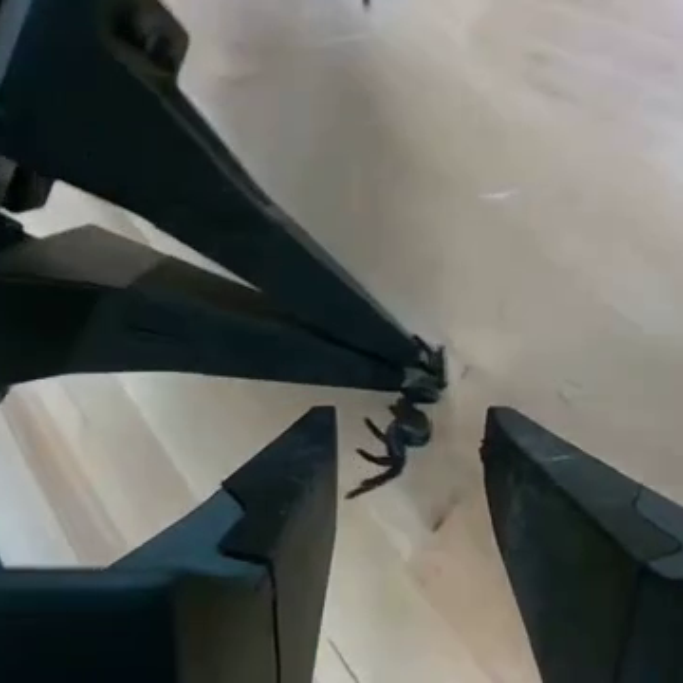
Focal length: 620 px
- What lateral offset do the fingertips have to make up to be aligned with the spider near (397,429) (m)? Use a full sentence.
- Compared with the fingertips, the spider near (397,429) sits off to the side by 0.004 meters left.
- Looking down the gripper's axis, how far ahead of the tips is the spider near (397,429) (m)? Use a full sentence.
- Along where the gripper points, the separation between its tips and the spider near (397,429) is 0.018 meters.
